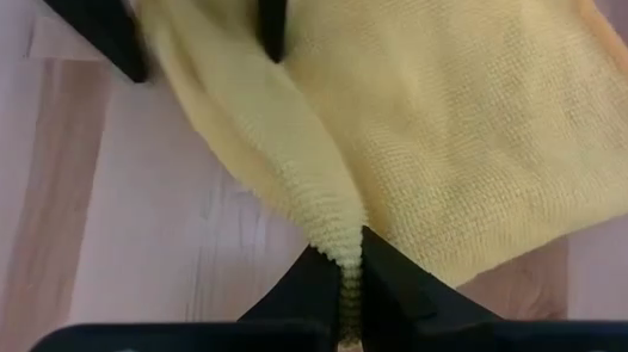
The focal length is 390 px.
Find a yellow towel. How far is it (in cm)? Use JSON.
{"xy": [461, 122], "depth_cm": 13.3}
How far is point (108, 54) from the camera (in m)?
0.133
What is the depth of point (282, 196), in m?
0.116
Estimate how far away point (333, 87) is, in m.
0.136
